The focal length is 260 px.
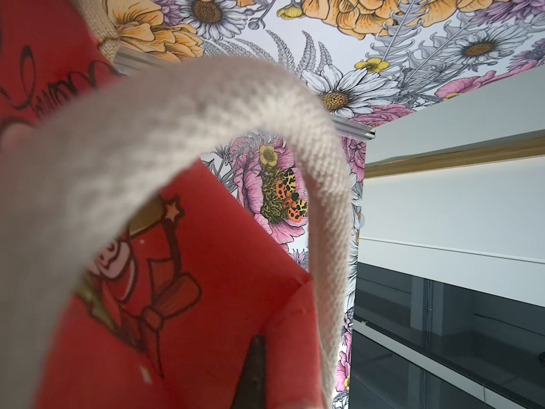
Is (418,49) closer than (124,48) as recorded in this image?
Yes

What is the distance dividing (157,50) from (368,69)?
1.539 ft

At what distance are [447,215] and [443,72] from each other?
1.446 m

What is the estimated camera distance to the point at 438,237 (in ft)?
5.918

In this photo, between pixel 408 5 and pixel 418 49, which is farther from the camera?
pixel 418 49

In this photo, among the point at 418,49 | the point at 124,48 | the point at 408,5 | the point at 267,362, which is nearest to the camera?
the point at 267,362

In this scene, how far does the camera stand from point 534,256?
134.5 centimetres

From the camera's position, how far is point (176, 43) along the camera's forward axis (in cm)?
53.3

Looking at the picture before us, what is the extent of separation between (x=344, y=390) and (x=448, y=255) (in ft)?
4.155

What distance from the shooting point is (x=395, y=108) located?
774mm

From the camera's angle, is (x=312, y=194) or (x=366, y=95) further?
(x=366, y=95)

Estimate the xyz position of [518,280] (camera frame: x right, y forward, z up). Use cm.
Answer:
(131.7, 139.6, -37.9)

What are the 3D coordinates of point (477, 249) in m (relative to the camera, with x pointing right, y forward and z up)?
(1.240, 1.581, -0.253)

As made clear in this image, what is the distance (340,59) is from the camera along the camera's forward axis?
0.556 m

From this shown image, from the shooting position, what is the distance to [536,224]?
1338mm

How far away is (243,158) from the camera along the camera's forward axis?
73.2 centimetres

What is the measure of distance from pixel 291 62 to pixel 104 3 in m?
0.358

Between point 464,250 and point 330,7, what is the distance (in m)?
1.751

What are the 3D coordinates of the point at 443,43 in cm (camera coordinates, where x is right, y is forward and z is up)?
(32.2, 49.1, 28.6)

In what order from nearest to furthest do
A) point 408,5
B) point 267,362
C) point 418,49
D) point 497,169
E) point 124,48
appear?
point 267,362, point 408,5, point 418,49, point 124,48, point 497,169

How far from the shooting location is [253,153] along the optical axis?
0.747 m

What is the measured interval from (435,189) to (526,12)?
5.263 ft

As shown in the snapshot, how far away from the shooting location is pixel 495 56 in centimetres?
52.3
